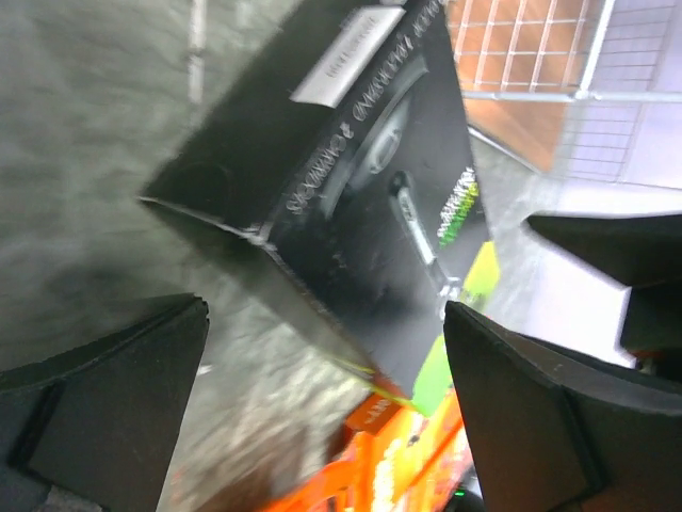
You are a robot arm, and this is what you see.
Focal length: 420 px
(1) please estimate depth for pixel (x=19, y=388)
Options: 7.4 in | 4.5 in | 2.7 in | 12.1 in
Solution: 2.7 in
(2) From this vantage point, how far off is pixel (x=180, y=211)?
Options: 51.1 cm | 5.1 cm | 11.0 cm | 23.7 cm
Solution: 11.0 cm
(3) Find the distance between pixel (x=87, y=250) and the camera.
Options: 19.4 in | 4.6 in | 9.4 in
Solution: 4.6 in
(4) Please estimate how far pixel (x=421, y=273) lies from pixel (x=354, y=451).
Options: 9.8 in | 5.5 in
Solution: 5.5 in
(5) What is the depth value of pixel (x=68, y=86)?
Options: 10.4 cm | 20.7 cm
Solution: 10.4 cm
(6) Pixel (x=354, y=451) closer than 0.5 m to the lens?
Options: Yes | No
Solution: Yes
